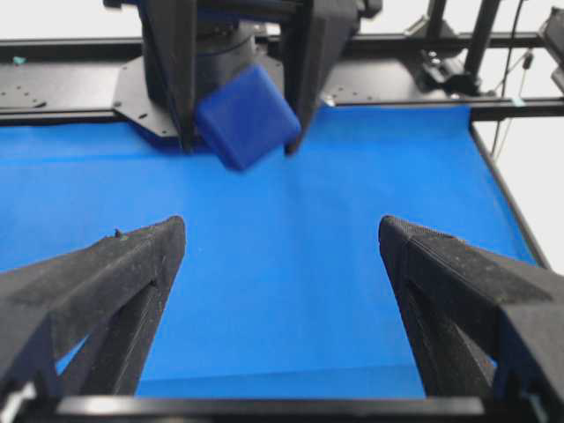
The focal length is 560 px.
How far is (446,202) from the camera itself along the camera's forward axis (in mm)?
558

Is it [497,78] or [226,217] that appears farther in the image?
[497,78]

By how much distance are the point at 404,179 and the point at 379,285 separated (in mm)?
144

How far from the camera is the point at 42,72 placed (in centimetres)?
70.8

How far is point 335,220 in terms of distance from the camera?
0.54 metres

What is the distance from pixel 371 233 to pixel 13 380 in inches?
17.98

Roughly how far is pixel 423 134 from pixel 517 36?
28.0cm

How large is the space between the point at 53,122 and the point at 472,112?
0.48 metres

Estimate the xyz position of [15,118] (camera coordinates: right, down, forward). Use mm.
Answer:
(-283, -99, 616)

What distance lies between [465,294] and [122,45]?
2.348 ft

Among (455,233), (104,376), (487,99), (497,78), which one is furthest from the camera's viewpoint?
(497,78)

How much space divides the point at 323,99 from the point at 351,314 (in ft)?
0.91

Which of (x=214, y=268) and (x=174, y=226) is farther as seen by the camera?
(x=214, y=268)

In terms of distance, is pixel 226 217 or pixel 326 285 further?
pixel 226 217

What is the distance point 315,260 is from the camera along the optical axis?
0.50 meters

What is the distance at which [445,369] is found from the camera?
0.12 m

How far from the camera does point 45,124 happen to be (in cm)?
61.9

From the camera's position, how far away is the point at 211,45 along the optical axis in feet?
1.88

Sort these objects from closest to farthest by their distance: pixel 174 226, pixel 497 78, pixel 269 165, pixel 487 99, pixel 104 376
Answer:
pixel 104 376 → pixel 174 226 → pixel 269 165 → pixel 487 99 → pixel 497 78

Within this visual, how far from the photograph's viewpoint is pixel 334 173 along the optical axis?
1.918ft

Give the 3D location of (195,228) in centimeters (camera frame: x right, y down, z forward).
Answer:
(-7.2, 1.9, 52.3)

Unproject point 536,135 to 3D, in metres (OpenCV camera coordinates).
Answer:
(0.304, -0.084, 0.644)

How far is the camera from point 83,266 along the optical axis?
0.12 metres
